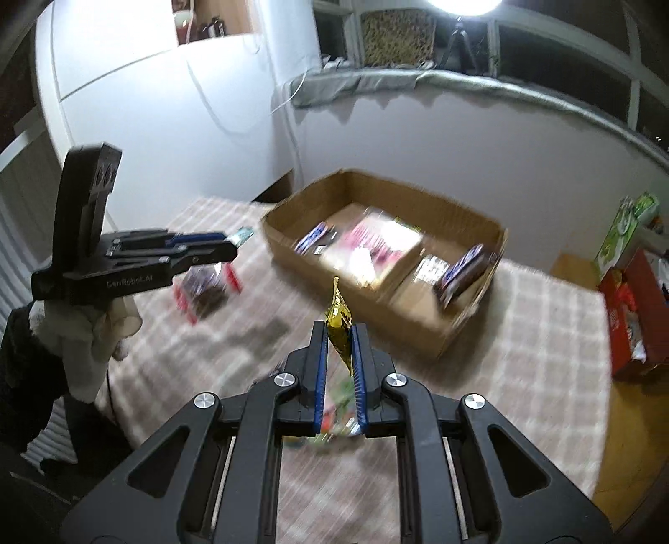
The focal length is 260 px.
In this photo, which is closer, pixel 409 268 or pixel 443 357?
pixel 443 357

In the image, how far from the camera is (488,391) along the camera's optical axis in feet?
0.603

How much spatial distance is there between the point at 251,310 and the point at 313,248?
0.106m

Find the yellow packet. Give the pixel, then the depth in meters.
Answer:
(341,320), 0.115 meters

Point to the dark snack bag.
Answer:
[206,293]

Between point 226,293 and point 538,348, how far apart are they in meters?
0.376

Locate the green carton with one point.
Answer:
(627, 230)

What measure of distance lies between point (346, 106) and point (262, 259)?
1.803ft

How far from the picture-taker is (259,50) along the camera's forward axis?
0.561 meters

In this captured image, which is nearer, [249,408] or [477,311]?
[249,408]

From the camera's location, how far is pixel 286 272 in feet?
1.083

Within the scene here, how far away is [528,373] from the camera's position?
18.3 cm

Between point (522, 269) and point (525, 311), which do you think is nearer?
point (525, 311)

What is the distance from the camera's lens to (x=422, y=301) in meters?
0.259

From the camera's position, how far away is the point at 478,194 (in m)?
0.630

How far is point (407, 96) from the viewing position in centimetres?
54.8

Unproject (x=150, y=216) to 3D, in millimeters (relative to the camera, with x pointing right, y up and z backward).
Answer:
(-420, 108, -470)

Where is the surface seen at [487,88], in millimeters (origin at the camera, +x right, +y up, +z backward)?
(361, 416, -424)

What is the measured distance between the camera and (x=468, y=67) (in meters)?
0.754

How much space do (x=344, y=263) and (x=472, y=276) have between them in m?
0.133
